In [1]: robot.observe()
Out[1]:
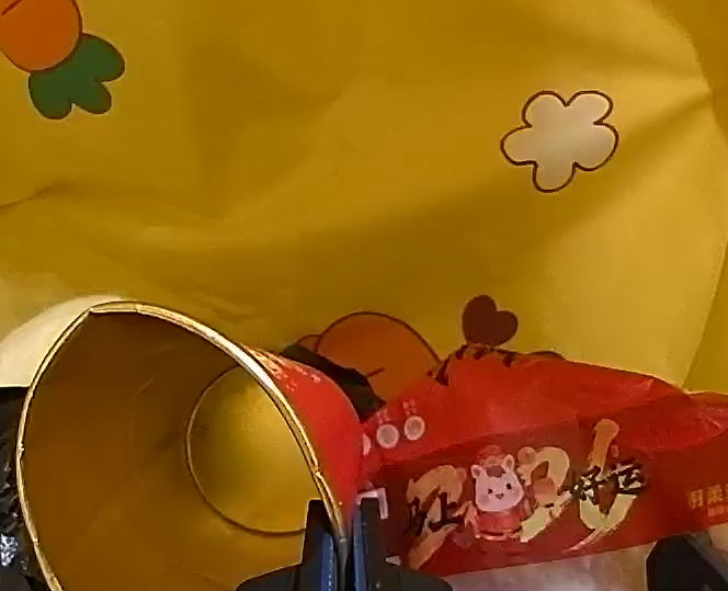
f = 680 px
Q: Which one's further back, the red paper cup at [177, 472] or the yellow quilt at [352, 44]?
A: Looks like the yellow quilt.
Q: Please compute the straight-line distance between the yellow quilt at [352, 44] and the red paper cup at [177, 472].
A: Somewhere around 28 centimeters.
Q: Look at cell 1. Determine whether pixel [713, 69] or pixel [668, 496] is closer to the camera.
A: Should be pixel [668, 496].
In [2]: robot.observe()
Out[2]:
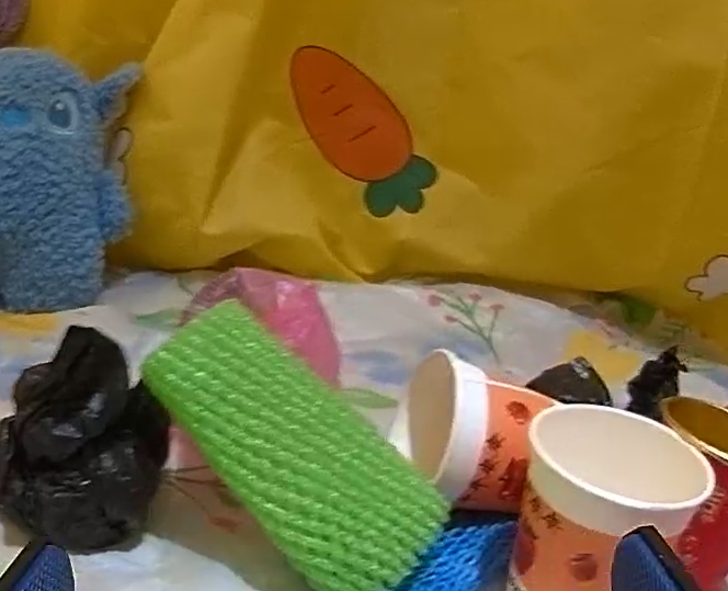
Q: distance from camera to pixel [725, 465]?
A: Maybe 22 centimeters.
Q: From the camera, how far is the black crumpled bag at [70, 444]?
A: Close to 21 centimeters.
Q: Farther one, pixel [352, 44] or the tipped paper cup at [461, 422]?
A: I think pixel [352, 44].
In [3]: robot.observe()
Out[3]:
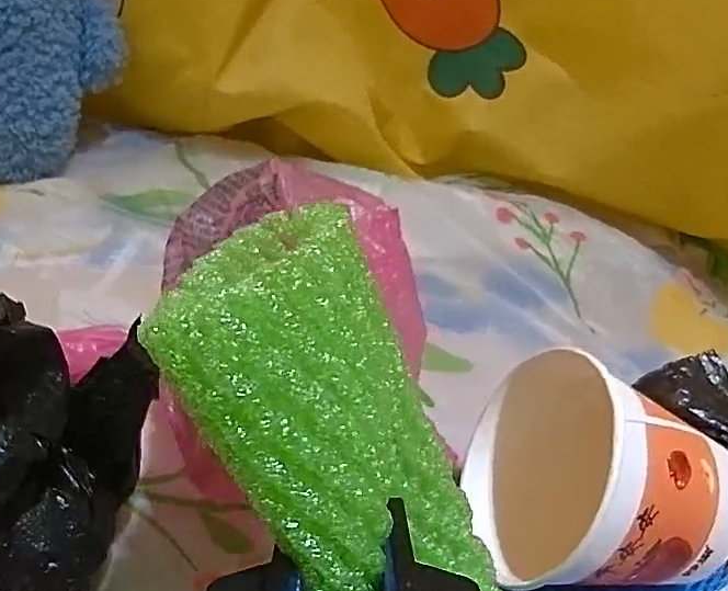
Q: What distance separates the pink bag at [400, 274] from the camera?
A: About 18 centimeters from the camera.
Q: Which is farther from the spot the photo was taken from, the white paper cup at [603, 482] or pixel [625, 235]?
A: The farther one is pixel [625, 235].
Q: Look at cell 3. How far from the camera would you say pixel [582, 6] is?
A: Close to 39 centimeters.
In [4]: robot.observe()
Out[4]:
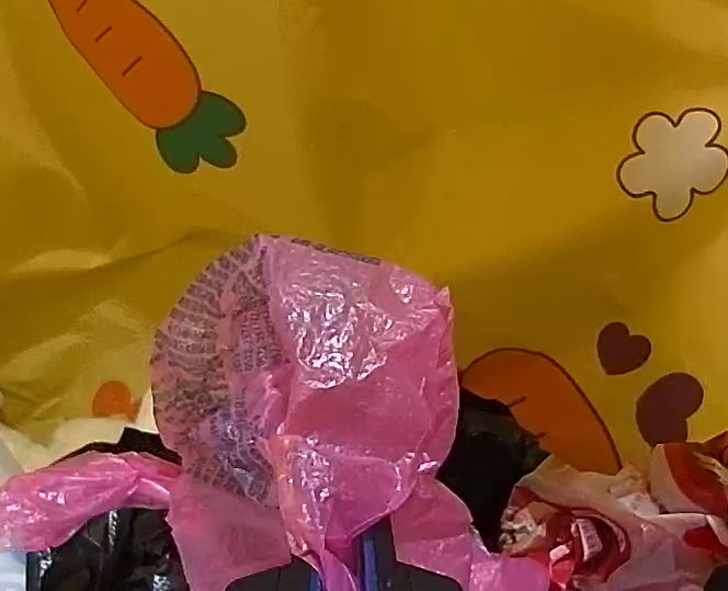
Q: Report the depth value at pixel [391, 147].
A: I'd say 40 centimeters.
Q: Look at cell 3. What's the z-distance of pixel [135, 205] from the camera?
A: Depth: 31 centimeters.
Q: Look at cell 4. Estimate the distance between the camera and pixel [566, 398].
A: I'd say 43 centimeters.
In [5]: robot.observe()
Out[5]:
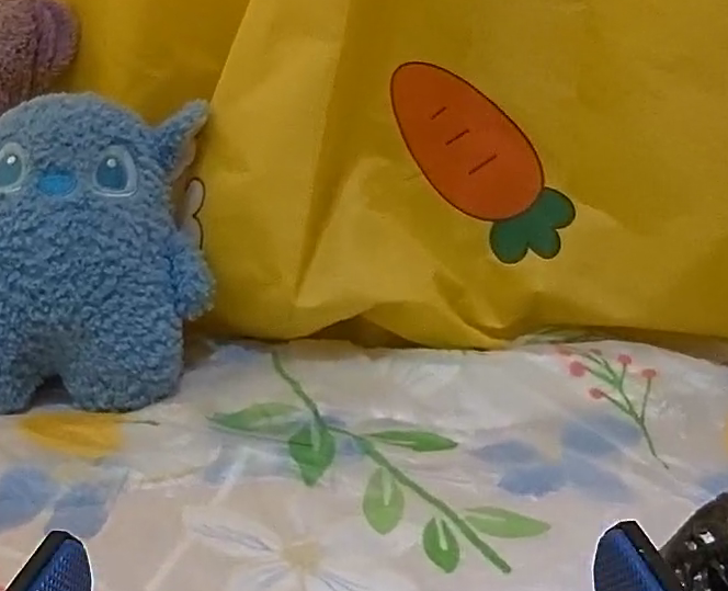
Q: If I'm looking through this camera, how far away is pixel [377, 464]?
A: Around 35 centimeters.
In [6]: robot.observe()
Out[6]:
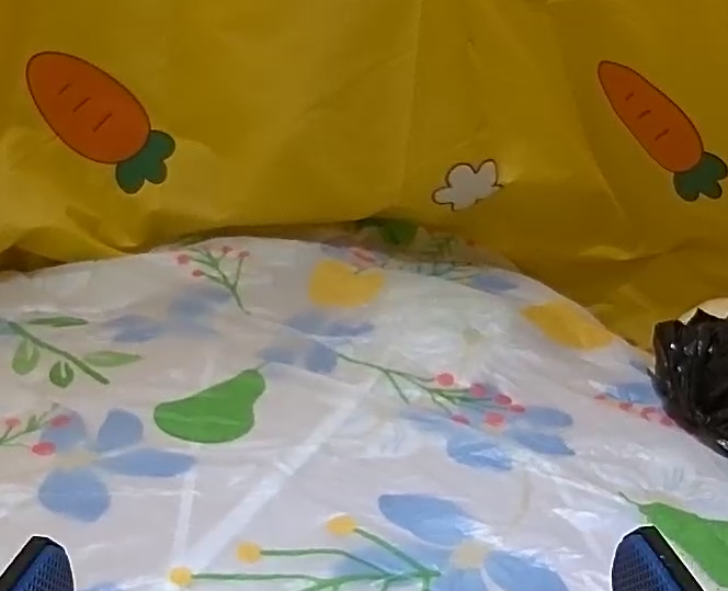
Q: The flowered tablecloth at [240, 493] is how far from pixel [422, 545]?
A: Close to 9 centimeters.
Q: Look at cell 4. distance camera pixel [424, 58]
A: Roughly 37 centimeters from the viewpoint.
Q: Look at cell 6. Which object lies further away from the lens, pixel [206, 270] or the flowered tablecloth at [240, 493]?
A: Pixel [206, 270] is further away.
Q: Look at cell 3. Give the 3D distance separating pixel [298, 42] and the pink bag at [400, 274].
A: Somewhere around 24 centimeters.
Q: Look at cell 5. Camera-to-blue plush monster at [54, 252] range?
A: Its depth is about 35 centimeters.
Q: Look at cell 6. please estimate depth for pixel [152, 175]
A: Close to 59 centimeters.
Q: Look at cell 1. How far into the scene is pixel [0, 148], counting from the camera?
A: Pixel [0, 148] sits about 37 centimeters away.
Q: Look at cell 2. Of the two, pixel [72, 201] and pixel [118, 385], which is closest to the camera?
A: Pixel [118, 385] is the nearer one.
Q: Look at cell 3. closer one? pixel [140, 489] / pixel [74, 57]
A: Looks like pixel [140, 489].
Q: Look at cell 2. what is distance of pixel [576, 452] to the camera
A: About 23 centimeters from the camera.
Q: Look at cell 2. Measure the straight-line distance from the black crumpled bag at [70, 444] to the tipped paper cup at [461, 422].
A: Around 15 centimeters.
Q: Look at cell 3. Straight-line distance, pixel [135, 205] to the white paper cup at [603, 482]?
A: Best guess: 25 centimeters.
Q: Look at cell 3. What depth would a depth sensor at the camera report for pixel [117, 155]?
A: Roughly 35 centimeters from the viewpoint.
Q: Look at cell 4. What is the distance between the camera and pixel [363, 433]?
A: 11 centimeters.
